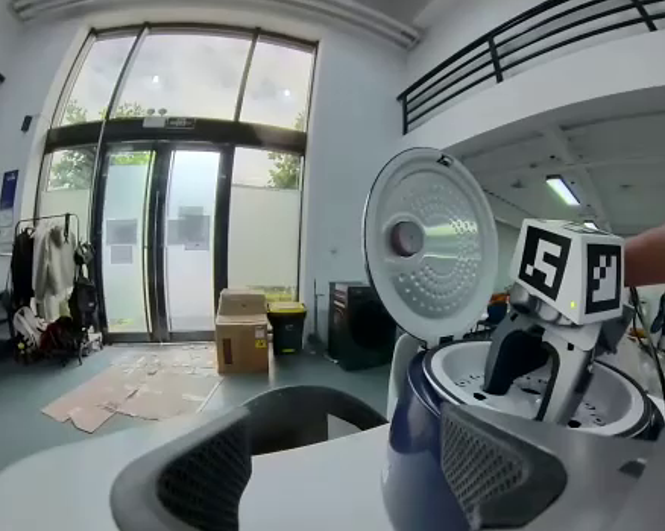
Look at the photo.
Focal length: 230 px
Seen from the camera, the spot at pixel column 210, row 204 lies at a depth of 3.12 m.
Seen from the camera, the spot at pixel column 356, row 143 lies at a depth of 3.59 m.
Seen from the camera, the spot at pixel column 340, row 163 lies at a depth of 3.51 m.
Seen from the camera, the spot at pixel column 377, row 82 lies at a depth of 3.70 m.
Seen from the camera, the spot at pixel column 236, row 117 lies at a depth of 3.15 m.
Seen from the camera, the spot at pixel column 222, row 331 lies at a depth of 2.25 m.
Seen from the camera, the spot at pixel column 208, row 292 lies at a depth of 3.12 m.
